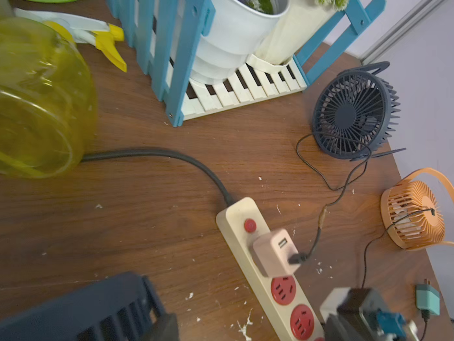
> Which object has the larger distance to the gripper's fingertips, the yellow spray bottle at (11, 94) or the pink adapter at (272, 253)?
the yellow spray bottle
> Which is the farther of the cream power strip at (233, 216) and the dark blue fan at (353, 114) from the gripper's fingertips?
the dark blue fan
